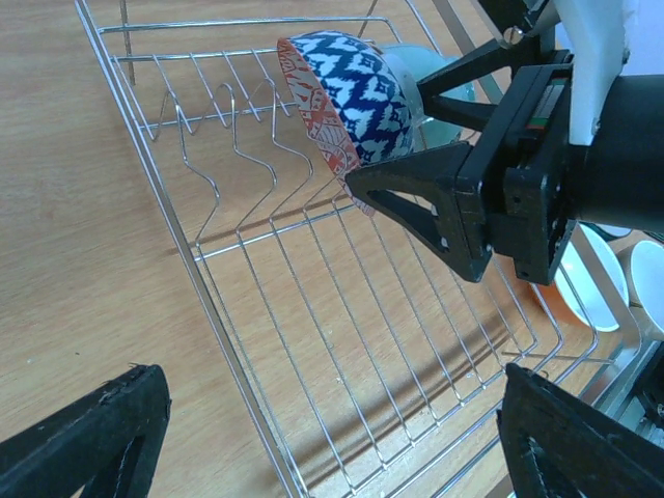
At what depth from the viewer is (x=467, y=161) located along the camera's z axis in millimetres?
147

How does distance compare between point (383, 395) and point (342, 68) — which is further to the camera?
point (383, 395)

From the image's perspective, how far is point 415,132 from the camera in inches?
9.09

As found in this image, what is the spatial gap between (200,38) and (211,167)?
138 millimetres

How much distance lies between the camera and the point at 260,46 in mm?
410

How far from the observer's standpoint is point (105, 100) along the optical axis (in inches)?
12.72

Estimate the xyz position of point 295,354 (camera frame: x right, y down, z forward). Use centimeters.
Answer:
(-2.6, 8.5, 31.9)

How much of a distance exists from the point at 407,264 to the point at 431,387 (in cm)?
11.4

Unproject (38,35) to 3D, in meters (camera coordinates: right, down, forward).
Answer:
(-0.229, -0.166, 0.318)

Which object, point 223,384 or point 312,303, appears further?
point 312,303

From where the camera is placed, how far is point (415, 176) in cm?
16.2

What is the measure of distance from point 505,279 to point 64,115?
43.8 centimetres

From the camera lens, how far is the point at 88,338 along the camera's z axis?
0.265 metres

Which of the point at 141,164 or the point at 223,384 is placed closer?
the point at 223,384

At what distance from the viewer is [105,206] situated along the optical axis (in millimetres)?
296

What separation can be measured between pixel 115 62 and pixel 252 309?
0.232m

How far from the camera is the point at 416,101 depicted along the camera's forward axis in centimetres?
22.7
